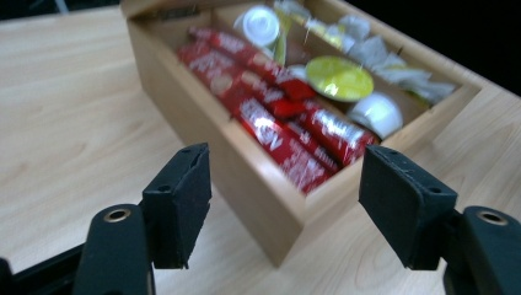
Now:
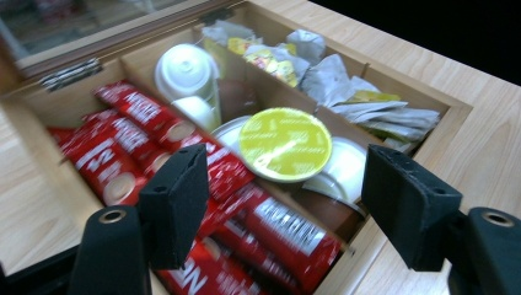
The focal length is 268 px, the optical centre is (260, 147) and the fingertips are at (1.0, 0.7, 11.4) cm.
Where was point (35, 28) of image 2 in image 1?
out of view
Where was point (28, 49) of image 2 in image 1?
out of view
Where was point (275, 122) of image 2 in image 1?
[333, 64]
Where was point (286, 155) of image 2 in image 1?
[340, 85]
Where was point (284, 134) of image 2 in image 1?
[339, 72]
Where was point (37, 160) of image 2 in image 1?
[162, 59]
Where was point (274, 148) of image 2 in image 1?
[332, 79]
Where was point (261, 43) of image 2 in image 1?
[316, 21]
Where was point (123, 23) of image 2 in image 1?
out of view
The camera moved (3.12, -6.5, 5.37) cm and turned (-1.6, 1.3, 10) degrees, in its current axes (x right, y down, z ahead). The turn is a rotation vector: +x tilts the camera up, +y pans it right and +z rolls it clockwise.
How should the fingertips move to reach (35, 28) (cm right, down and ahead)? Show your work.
Match in image 1: out of view, so can't triangulate
Depth by eye ~ 17.4 cm
Right of the camera ~ -14.8 cm
Down from the camera ~ -7.8 cm
From the fingertips = (right, down, depth) - fingertips = (-14.8, -7.8, 17.4) - (1.0, 0.7, 11.4) = (-15.8, -8.5, 6.0) cm
Would closing now pinch that exact spot? no
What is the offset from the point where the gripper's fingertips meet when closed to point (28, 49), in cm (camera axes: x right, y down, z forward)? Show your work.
Match in image 1: out of view, so can't triangulate
Depth by eye ~ 17.3 cm
Right of the camera = (x - centre x) * depth / focal length = (28 - 260) * 17.3 / 268 = -15.0 cm
Down from the camera = (y - centre y) * depth / focal length = (49 - 147) * 17.3 / 268 = -6.3 cm
From the fingertips = (right, down, depth) - fingertips = (-15.0, -6.3, 17.3) - (1.0, 0.7, 11.4) = (-16.0, -7.0, 5.9) cm
Would closing now pinch that exact spot? no
